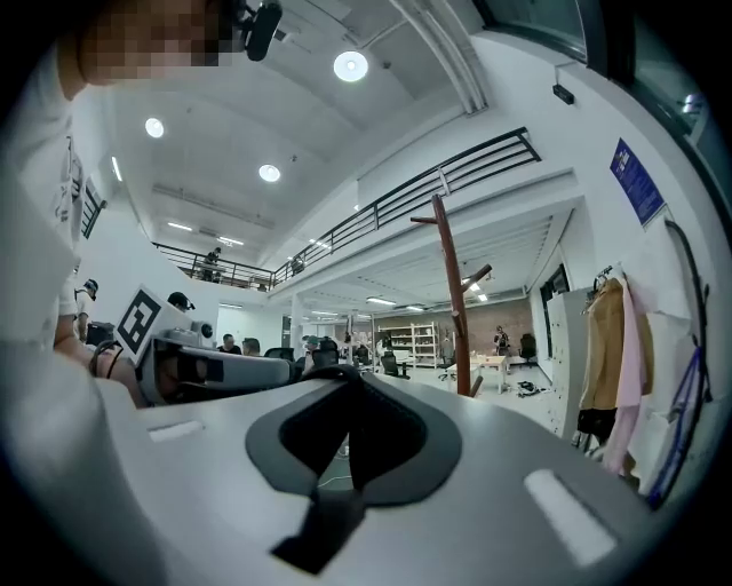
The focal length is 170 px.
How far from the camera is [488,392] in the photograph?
321.4 cm

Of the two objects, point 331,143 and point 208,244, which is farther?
point 208,244

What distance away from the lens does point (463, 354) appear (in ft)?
1.17

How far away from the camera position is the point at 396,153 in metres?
3.17

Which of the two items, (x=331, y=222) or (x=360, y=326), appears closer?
(x=360, y=326)

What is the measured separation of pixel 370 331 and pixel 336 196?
349.5 centimetres

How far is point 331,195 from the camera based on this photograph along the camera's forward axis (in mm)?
4187

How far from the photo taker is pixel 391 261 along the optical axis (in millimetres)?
2668

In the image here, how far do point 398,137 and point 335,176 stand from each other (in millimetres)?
1895

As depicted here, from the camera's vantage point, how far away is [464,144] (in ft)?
6.62

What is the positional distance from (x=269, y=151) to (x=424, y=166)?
3.75 meters

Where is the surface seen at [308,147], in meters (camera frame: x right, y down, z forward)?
(-1.372, -3.505, 3.434)

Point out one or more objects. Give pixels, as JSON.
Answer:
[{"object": "dark strap", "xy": [326, 520]}]

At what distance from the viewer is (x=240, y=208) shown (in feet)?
15.95

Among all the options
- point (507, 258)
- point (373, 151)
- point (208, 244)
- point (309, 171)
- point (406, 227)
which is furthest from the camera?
point (208, 244)

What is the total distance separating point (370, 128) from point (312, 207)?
274.2cm

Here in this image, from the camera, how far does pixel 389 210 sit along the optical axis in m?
2.92

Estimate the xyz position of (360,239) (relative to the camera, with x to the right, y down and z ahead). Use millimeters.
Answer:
(-57, -876, 2973)
